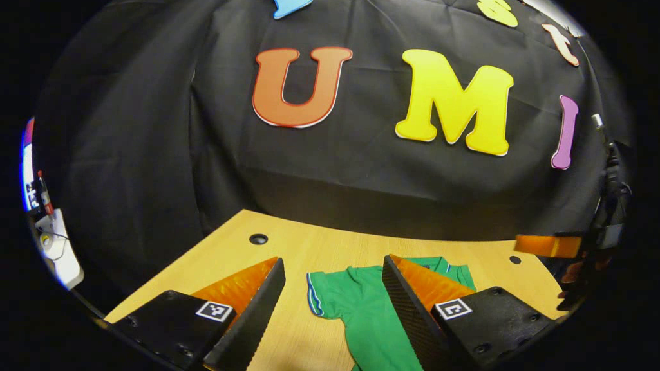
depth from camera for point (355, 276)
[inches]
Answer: Roughly 17.0 in.
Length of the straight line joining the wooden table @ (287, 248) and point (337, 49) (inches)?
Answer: Roughly 25.7 in.
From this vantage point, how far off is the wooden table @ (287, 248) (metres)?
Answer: Roughly 0.519 m.
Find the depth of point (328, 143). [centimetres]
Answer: Roughly 54.5 cm.
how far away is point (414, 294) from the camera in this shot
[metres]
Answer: Roughly 0.089 m.
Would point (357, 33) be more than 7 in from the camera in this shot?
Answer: Yep.
